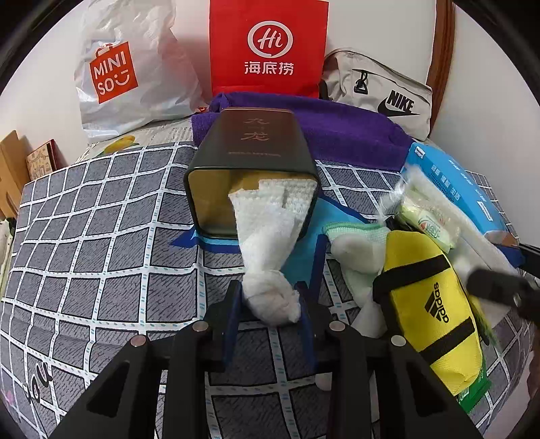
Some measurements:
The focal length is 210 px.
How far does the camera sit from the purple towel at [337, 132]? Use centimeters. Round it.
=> Roughly 21 cm.
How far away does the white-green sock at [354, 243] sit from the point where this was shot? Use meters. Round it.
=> It's roughly 0.12 m from the lens.
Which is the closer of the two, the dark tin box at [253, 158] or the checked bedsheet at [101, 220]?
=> The dark tin box is nearer.
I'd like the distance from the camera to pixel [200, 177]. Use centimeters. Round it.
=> Depth: 11 cm.
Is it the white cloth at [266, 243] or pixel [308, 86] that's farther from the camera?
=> I'd go with pixel [308, 86].
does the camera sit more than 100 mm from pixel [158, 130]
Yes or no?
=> yes
